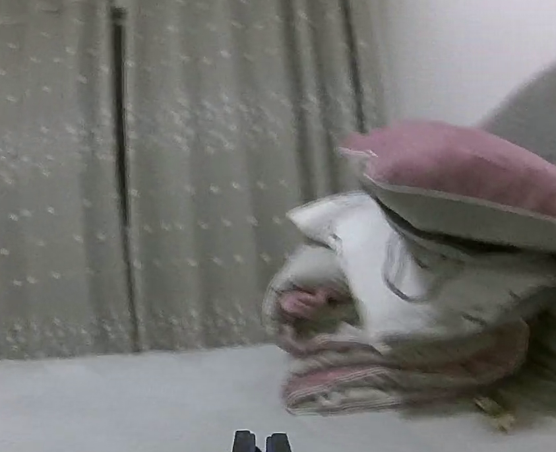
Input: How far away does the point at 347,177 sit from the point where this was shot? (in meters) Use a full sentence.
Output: Looking through the camera, the point at 347,177 is about 2.49 m away.
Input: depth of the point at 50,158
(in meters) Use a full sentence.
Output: Along the camera's viewing axis, the point at 50,158 is 2.48 m out.
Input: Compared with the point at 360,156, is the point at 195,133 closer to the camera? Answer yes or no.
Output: No
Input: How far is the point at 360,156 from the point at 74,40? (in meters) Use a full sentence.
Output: The point at 360,156 and the point at 74,40 sit about 2.16 m from each other.
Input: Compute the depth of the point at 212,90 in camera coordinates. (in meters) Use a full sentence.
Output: The point at 212,90 lies at roughly 2.51 m from the camera.
